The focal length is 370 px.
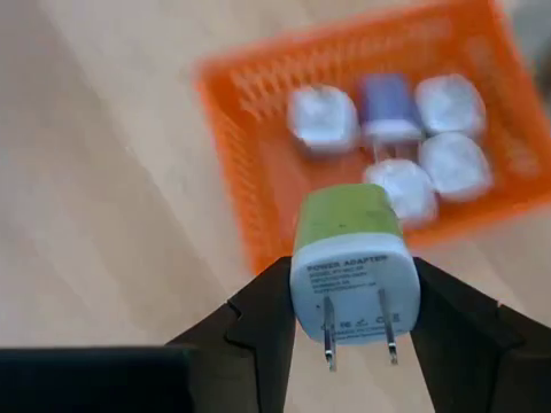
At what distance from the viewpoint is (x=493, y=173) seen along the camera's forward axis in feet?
0.634

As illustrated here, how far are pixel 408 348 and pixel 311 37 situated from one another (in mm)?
182

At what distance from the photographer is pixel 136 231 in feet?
0.796

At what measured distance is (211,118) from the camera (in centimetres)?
18.9

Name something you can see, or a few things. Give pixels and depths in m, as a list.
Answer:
- tray [287,103]: 0.216 m
- green-and-white plug adapter [352,248]: 0.081 m

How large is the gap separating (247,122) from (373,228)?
0.151m

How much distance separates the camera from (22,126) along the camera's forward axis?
0.248m

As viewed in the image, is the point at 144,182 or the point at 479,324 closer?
the point at 479,324

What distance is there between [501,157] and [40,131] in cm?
27.4

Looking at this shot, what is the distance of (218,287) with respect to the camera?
0.760 ft

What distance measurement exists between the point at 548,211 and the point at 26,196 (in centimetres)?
32.8

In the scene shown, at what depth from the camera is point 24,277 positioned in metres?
0.243

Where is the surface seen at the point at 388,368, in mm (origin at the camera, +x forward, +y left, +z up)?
(214, -67, -96)

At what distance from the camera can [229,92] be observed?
0.201 metres

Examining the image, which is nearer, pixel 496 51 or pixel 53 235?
pixel 496 51

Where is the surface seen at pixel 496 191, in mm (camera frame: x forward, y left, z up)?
(191, -119, 8)

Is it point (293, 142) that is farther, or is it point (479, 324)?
point (293, 142)

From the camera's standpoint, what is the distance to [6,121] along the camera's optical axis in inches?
9.84
